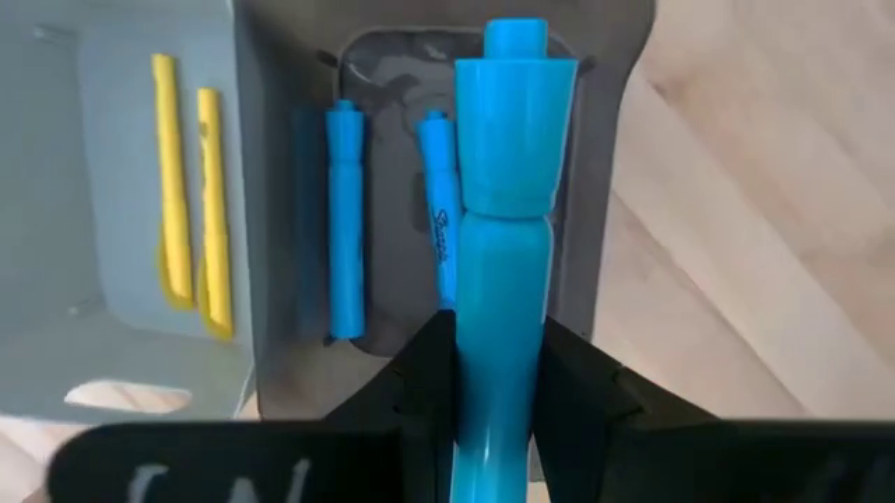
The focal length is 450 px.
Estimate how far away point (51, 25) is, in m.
0.216
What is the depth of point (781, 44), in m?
0.214
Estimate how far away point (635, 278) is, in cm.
24.2
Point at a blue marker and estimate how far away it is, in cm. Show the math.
Pixel: (343, 118)
Opposite edges: (344, 101), (346, 338)
Size in the image = √((346 − 344)² + (338 − 101)²) = 237 px
Actual size ≈ 12.2 cm
Depth = focal length × actual size ÷ size in the image = 450 × 12.2 ÷ 237 = 23.2 cm
